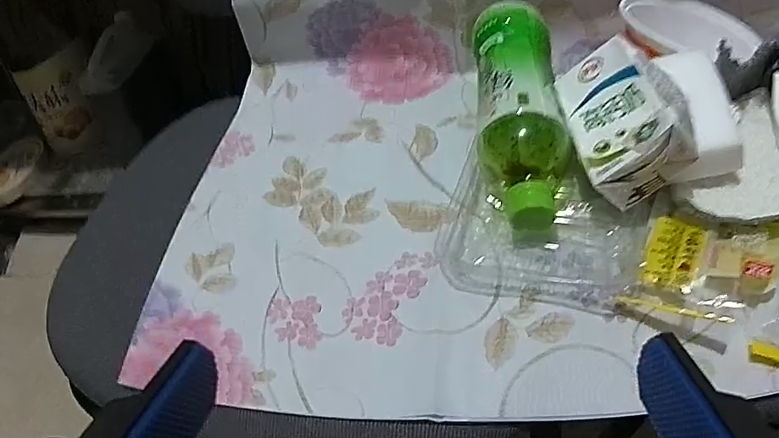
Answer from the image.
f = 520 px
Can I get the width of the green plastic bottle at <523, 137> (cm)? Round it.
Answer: Approximately 5 cm.
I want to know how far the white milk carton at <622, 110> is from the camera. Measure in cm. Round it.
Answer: It's 33 cm away.
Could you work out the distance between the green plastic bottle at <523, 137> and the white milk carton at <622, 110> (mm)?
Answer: That's roughly 71 mm.
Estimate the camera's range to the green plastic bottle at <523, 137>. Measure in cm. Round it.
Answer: The camera is 33 cm from the green plastic bottle at <523, 137>.
